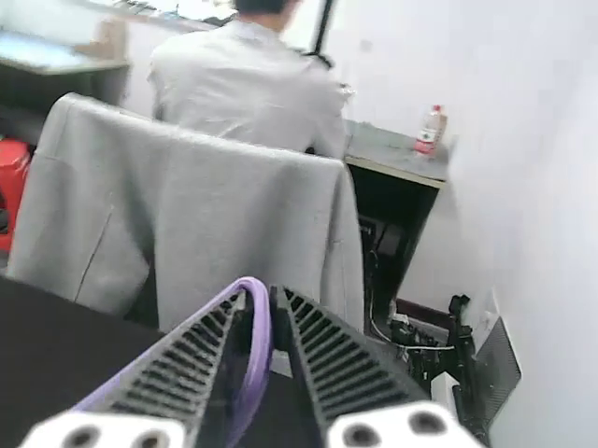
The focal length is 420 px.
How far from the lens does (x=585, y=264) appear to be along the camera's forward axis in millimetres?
1038

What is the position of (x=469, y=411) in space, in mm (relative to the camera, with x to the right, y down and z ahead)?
(550, 595, 1310)

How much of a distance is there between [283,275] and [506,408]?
0.887 metres

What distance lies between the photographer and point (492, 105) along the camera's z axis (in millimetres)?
1568

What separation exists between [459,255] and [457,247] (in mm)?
33

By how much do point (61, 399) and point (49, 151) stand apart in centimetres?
38.1

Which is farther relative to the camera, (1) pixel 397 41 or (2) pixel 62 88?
(2) pixel 62 88

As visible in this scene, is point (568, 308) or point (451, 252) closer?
point (568, 308)

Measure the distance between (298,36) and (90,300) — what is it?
1.536m

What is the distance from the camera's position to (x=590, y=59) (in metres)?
1.374

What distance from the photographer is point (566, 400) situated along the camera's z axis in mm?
925

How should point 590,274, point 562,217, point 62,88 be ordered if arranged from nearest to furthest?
1. point 590,274
2. point 562,217
3. point 62,88

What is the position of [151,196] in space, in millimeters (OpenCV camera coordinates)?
(-226, -37, 681)

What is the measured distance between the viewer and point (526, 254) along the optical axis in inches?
54.77

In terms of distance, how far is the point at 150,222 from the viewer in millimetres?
714

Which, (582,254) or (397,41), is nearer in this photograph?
(582,254)

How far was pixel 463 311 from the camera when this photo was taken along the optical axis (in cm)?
178.7

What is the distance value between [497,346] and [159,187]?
3.998ft

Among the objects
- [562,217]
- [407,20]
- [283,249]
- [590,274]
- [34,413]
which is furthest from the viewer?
[407,20]

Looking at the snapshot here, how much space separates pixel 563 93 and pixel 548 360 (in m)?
0.916

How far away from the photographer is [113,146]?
2.126ft

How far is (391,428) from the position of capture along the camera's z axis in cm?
7.3

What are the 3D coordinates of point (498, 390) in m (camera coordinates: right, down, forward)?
(0.618, 0.513, 1.264)
